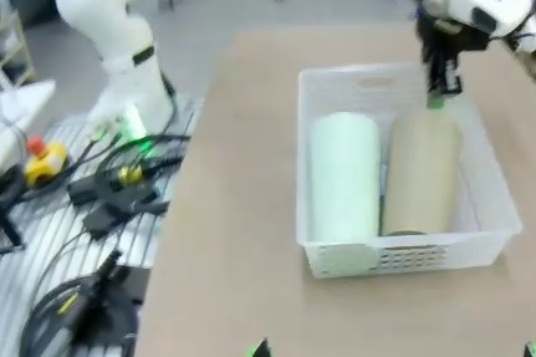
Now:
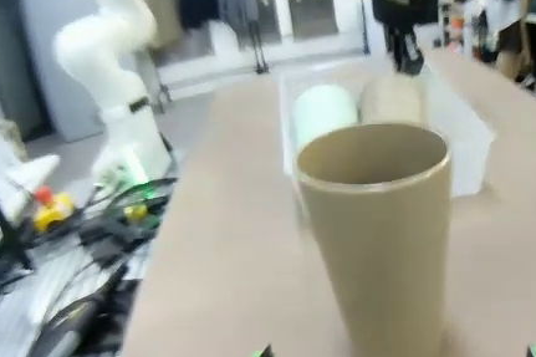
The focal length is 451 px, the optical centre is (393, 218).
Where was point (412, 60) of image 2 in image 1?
[449, 89]
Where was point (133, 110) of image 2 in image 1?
[137, 61]
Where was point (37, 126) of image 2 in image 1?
[41, 10]
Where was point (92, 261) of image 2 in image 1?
[83, 231]
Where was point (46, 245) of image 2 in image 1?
[35, 201]
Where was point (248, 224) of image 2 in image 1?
[251, 263]
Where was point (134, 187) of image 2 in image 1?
[132, 142]
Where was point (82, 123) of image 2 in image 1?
hidden
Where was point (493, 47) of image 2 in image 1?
out of view
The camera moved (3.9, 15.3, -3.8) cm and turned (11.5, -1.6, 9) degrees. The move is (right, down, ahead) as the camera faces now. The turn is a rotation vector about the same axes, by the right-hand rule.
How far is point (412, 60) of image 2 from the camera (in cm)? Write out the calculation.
In image 1: (449, 89)
Lens distortion: too large to triangulate
Estimated depth ≈ 57.0 cm
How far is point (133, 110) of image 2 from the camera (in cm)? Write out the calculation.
In image 1: (137, 61)
Lens distortion: too large to triangulate
Estimated depth ≈ 79.3 cm
